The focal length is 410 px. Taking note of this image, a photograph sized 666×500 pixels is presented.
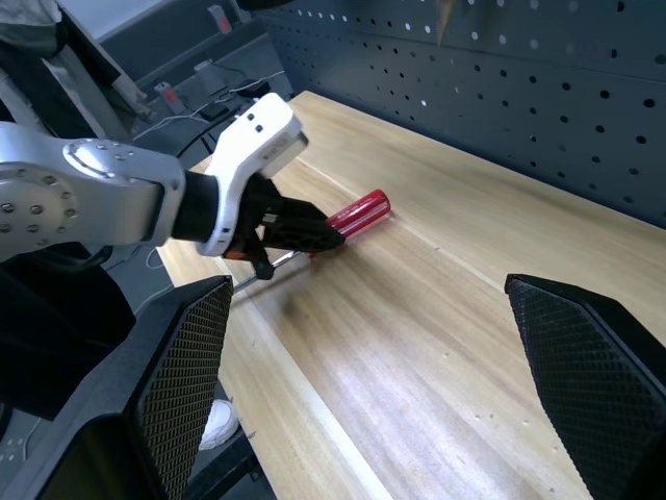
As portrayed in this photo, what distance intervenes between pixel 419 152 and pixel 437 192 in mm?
64

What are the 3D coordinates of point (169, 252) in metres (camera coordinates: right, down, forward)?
(-0.172, 0.003, 0.444)

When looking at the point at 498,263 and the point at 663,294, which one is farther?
the point at 498,263

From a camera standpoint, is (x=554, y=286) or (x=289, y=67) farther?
(x=289, y=67)

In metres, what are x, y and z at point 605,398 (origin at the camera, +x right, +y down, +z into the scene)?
(0.046, 0.025, 0.068)

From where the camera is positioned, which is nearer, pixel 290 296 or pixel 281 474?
pixel 281 474

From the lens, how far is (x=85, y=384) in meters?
0.061

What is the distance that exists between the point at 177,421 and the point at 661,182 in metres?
0.294

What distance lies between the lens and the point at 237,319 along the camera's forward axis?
13.57 inches

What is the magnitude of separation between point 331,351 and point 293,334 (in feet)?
0.120

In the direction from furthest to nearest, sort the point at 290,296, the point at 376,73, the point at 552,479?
the point at 376,73
the point at 290,296
the point at 552,479

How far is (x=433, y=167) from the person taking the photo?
0.381 m

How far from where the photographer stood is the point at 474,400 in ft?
0.765

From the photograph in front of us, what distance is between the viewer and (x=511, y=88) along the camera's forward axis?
0.950ft

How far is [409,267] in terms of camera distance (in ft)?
1.027

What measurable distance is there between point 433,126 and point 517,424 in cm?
28.0

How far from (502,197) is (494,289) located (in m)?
0.090

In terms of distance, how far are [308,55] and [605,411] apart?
21.19 inches

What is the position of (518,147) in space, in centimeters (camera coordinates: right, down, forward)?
(15.1, -8.1, 32.3)

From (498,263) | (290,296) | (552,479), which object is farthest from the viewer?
(290,296)

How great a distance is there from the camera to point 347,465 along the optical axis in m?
0.235

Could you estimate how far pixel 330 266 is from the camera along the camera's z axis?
34.4cm

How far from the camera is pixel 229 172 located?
0.863 ft
